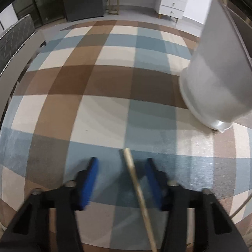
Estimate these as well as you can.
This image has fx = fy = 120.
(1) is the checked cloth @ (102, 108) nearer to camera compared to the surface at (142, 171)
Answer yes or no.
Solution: No
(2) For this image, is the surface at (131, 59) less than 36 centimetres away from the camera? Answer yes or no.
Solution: Yes
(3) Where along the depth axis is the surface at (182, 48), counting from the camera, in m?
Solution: 0.213 metres
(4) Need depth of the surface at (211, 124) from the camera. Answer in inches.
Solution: 5.0 inches
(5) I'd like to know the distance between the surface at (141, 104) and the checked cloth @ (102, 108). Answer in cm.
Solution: 4.9 centimetres
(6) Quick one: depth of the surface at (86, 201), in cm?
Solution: 6.9 centimetres
